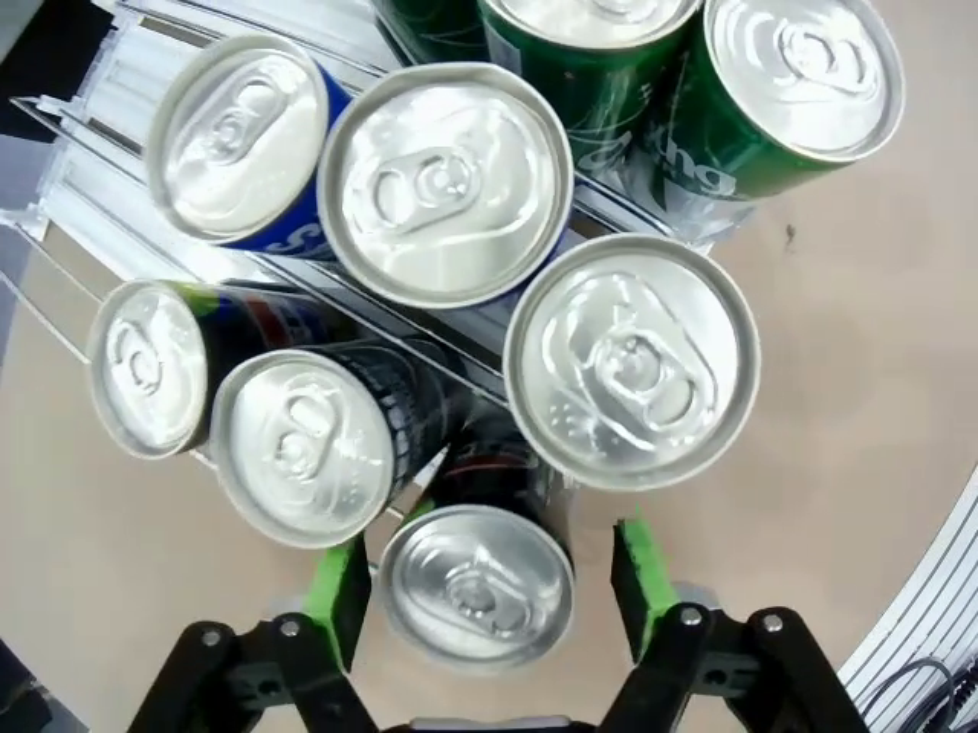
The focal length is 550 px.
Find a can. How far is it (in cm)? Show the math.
Pixel: (633, 347)
Edge pixels: (541, 453), (723, 272)
Size in pixels = sqrt((723 - 541)^2 + (453 - 272)^2) = 257 px
Physical size: about 5.1 cm
Distance from the camera = focal length * physical size / size in pixels = 550 * 5.1 / 257 = 10.9 cm
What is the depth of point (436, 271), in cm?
10.7
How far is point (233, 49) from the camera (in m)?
0.107
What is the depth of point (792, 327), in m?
0.236
